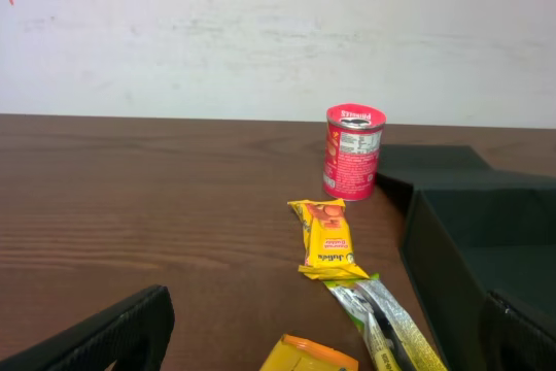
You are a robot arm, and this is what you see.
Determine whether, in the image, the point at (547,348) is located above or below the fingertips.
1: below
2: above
1
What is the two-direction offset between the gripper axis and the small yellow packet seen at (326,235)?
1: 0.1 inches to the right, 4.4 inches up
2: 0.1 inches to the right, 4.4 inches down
2
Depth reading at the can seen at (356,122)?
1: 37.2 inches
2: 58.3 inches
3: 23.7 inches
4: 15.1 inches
4
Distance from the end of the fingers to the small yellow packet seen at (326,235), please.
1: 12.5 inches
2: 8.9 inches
2
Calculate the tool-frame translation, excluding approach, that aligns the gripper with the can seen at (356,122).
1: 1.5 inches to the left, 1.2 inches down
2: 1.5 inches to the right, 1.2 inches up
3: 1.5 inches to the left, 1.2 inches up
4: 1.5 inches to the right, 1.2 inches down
4
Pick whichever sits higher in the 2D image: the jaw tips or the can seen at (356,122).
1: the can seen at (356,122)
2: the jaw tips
1
